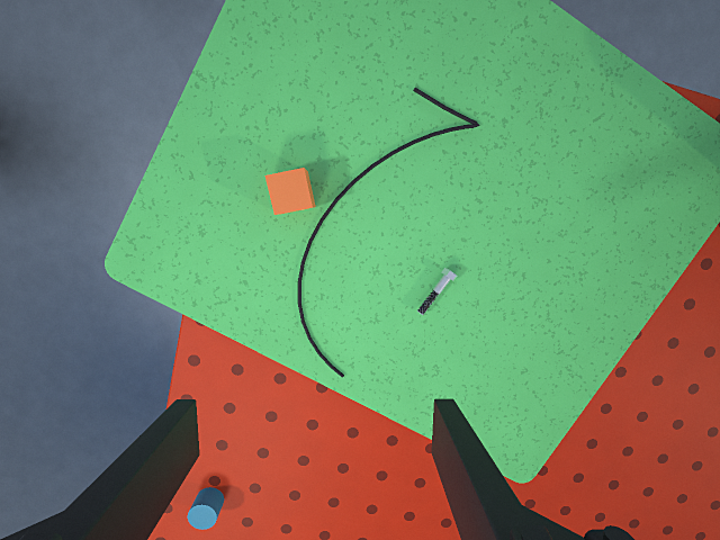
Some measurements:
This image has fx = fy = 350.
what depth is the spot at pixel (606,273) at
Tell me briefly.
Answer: Estimated at 13.2 in.
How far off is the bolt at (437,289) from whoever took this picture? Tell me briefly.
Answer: Roughly 12.7 in.
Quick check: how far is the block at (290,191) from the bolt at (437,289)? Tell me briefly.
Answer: Roughly 6.1 in in a straight line.
